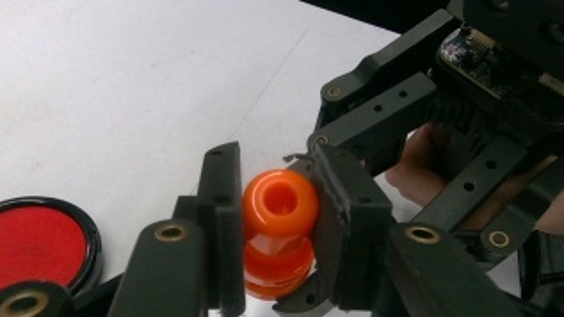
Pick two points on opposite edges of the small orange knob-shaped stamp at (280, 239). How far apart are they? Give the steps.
Real size ≈ 3.5 cm
Edges: (280, 170), (280, 296)
Apparent size = 296 - 170 = 126 px
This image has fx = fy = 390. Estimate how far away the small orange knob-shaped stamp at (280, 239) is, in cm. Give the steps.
Distance = focal length * real size / apparent size = 390 * 3.5 / 126 = 10.8 cm
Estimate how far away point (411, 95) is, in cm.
13.2
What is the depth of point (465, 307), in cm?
5.7
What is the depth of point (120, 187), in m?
0.223
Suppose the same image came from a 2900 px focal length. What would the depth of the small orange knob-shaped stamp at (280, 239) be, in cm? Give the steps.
Distance = focal length * real size / apparent size = 2900 * 3.5 / 126 = 80.6 cm
